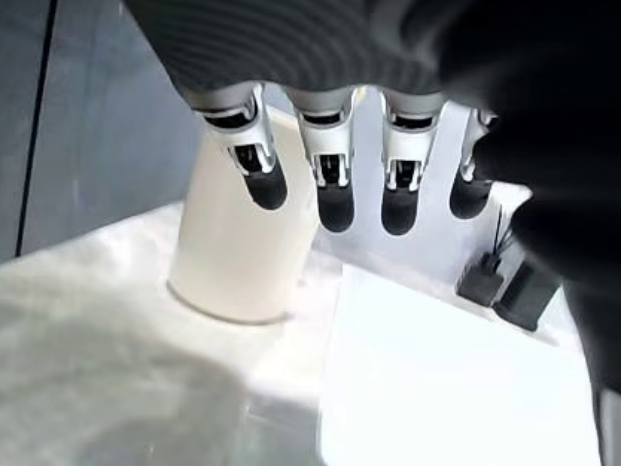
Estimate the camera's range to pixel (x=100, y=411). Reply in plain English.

The camera is 17.3 cm from pixel (x=100, y=411).

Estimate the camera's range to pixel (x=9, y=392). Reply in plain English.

The camera is 16.8 cm from pixel (x=9, y=392).

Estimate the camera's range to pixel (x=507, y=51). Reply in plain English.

The camera is 5.6 cm from pixel (x=507, y=51).

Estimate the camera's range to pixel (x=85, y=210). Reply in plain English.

The camera is 60.7 cm from pixel (x=85, y=210).

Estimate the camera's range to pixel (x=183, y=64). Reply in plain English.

The camera is 10.3 cm from pixel (x=183, y=64).

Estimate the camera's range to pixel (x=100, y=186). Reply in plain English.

The camera is 60.1 cm from pixel (x=100, y=186).

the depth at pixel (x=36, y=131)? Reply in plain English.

Its depth is about 59.7 cm.

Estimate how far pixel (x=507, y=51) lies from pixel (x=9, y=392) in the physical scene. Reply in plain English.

About 18.4 cm.

